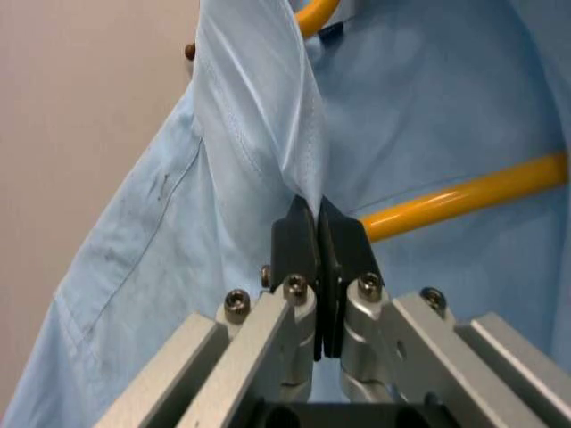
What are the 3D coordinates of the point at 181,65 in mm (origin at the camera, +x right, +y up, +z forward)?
(-254, 278, 715)

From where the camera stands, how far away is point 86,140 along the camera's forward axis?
1.764 ft

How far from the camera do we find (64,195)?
496 mm

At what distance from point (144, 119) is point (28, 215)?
0.256m

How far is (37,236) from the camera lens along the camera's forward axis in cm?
46.1

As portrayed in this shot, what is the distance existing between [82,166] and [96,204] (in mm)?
57

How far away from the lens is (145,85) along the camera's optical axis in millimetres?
642

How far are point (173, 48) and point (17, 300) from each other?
501mm

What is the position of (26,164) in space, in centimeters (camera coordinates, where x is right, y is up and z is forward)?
(-42.3, 6.2, 47.0)

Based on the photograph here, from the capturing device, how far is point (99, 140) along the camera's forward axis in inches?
21.84

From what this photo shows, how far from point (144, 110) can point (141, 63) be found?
8.0 centimetres

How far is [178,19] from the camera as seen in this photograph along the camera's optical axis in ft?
2.346

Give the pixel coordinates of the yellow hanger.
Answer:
(465, 196)

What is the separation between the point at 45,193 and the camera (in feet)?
1.569

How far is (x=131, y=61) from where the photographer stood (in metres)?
0.622
